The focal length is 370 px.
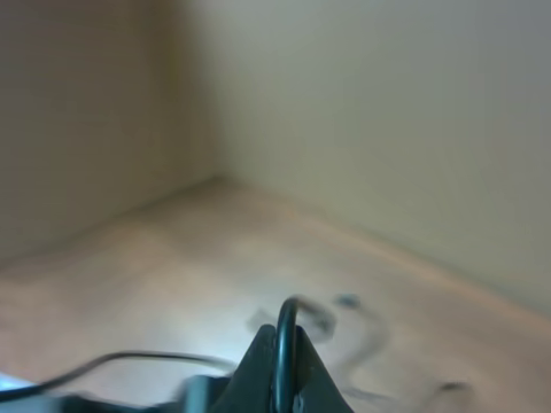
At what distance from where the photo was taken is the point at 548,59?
15.43 inches

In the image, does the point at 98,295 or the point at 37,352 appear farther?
the point at 98,295

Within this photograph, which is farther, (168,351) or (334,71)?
(334,71)

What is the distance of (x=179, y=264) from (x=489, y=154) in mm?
549

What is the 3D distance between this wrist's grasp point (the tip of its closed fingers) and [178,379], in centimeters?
46.4

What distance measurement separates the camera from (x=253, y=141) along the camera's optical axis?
86.5 cm

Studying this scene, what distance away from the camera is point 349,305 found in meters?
0.572

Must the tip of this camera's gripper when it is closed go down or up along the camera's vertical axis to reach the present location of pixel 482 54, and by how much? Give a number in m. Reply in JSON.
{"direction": "up", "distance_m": 0.217}

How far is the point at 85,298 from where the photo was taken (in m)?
0.658

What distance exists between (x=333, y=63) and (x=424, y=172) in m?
0.230

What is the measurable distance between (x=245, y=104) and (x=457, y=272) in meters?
0.547

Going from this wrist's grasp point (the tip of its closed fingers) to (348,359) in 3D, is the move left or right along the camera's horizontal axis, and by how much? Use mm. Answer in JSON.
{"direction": "right", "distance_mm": 95}

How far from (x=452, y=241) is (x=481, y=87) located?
0.782 ft

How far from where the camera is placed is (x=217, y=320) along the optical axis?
1.895 feet

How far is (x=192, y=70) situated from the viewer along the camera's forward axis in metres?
0.934

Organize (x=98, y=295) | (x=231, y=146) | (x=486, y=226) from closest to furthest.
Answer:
(x=486, y=226)
(x=98, y=295)
(x=231, y=146)

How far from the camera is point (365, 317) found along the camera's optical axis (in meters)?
0.550

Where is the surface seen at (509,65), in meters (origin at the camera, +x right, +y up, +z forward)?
(0.271, 0.163, 0.422)

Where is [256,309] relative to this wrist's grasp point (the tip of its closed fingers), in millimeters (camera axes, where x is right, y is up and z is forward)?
(-31, -128, 495)

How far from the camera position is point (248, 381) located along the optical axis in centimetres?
6.4

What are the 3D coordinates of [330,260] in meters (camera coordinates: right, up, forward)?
(0.099, -0.098, 0.672)

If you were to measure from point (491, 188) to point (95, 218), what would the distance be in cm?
81.5

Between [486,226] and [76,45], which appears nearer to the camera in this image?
[486,226]

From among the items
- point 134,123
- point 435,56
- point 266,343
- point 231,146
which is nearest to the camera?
point 266,343

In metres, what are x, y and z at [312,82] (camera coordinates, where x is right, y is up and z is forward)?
(0.066, 0.220, 0.656)

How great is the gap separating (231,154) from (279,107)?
0.251 meters

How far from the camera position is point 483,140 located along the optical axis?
0.478 m
